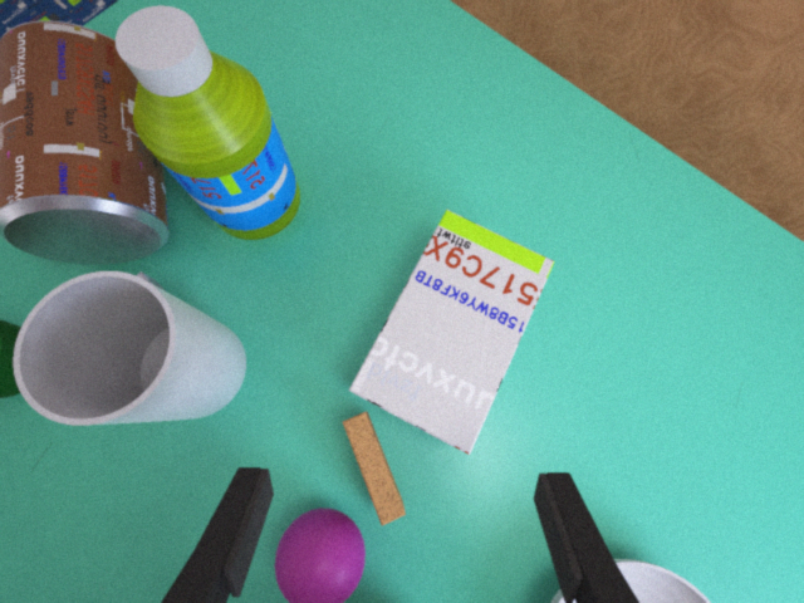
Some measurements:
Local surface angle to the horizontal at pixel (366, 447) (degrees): 0°
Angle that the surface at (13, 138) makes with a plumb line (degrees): 74°
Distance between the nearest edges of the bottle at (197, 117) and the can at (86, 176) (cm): 1.3 centimeters
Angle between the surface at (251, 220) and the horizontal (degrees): 90°
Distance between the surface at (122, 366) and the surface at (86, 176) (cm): 9.5 centimeters
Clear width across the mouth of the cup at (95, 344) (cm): 5.5 centimeters
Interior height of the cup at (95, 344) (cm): 7.8 centimeters
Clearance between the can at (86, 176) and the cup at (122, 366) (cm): 4.3 centimeters
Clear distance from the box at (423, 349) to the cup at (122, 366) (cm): 6.5 centimeters
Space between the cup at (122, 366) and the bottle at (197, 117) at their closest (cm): 5.4 centimeters
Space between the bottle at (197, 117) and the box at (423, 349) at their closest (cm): 8.9 centimeters
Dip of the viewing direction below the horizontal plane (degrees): 75°
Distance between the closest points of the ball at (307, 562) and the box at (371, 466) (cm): 1.2 centimeters
